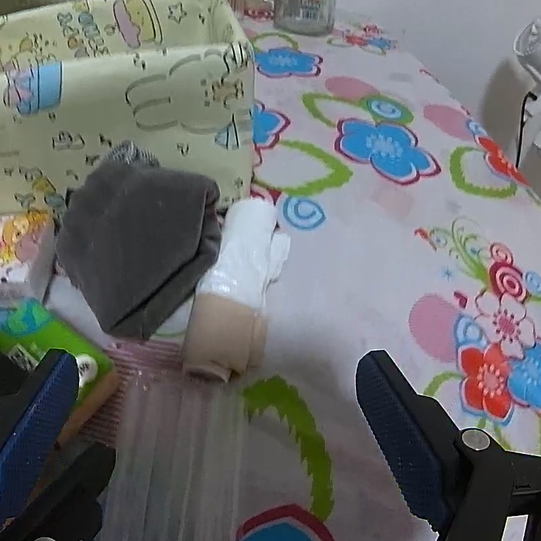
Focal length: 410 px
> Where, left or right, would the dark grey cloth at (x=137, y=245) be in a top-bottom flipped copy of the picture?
left
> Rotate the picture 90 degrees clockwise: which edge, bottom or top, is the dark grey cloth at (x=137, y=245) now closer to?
top
